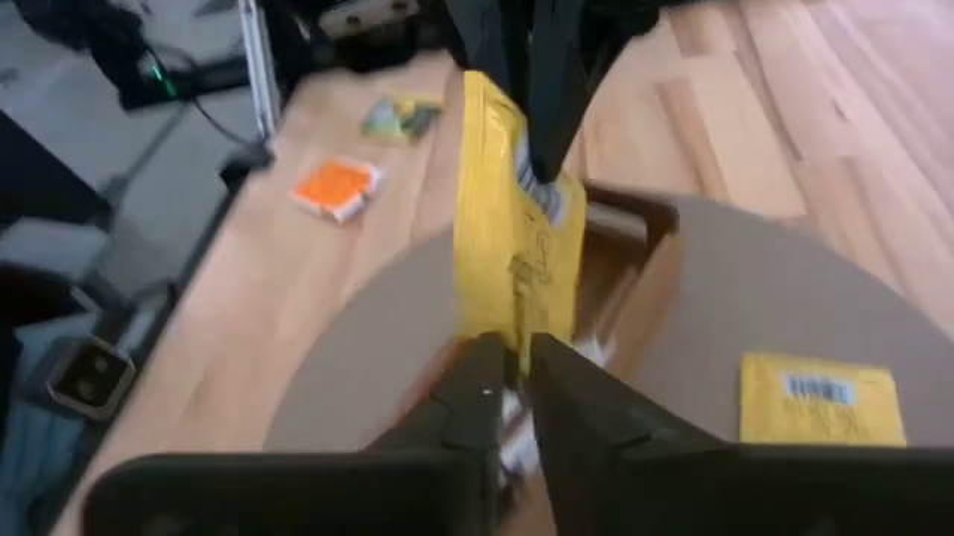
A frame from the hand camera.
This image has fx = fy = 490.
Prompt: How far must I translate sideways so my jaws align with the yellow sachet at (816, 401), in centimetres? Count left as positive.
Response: -15.5

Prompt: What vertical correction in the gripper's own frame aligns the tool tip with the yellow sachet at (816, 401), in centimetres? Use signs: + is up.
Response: -8.5

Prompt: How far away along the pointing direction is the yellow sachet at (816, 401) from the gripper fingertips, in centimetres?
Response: 9.9

